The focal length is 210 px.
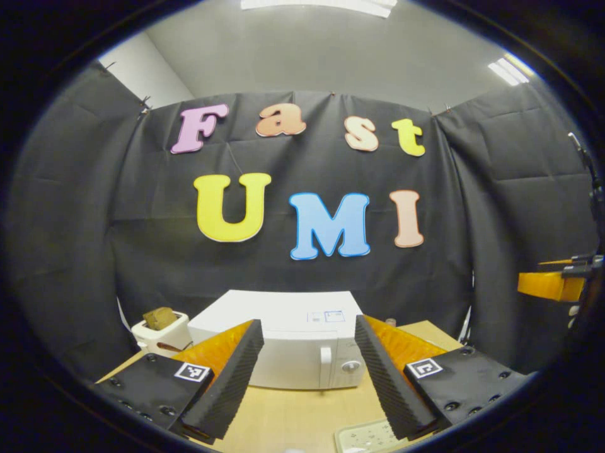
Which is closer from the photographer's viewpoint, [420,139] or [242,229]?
[242,229]

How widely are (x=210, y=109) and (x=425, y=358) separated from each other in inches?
53.16

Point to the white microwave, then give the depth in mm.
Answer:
[280, 353], 361 mm

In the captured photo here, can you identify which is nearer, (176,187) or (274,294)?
(274,294)

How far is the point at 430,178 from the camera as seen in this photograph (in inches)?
37.90

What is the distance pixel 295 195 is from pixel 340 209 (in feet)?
0.689

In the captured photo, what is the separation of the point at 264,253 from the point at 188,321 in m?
0.456

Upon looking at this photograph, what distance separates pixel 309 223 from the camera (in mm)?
858

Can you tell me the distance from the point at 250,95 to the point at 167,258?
1.147 meters

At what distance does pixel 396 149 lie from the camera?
98.3 cm

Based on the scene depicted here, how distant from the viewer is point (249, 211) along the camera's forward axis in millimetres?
835

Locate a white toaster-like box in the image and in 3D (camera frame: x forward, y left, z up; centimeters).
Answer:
[160, 328], at (45.1, 46.5, -37.5)

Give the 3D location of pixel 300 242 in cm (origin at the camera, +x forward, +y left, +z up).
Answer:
(84.5, 0.7, -7.7)

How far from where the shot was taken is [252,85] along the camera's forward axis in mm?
1754

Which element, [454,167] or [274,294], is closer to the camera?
[274,294]

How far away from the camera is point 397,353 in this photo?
0.078 meters

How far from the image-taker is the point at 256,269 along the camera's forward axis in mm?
812

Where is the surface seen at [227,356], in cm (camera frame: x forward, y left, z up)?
(8.4, 4.2, -8.1)

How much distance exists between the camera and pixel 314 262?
0.847 m
